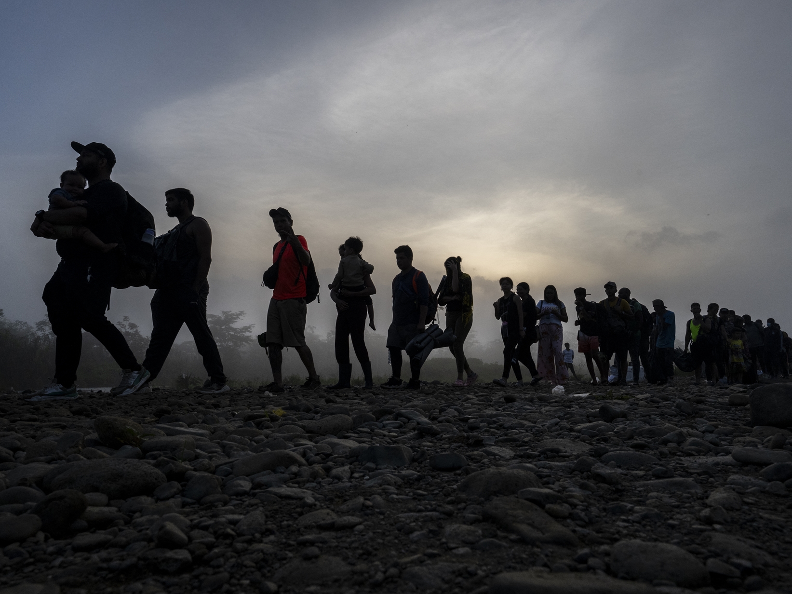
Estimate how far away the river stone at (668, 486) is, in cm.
270.3
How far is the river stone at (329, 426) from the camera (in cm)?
414.8
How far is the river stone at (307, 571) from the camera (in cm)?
183.8
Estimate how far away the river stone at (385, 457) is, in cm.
319.3
